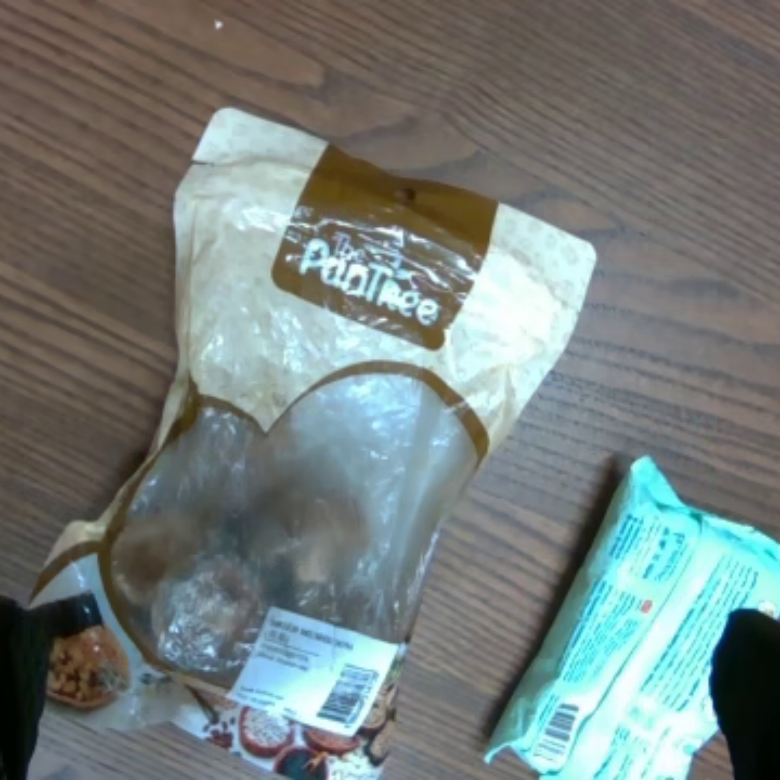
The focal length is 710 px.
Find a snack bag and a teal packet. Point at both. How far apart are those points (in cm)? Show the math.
Snack bag: pixel (382, 293), depth ≈ 25.3 cm
Teal packet: pixel (609, 718), depth ≈ 26.3 cm
Gap in the image plane ≈ 17.9 cm
Depth gap = 26.3 - 25.3 = 1.0 cm
Straight-line distance = √(gap in the image plane² + depth gap²) = √(17.9² + 1.0²) = 17.9 cm
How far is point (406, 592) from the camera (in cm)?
25.0
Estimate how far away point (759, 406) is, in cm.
28.6
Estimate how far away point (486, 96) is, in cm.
27.5
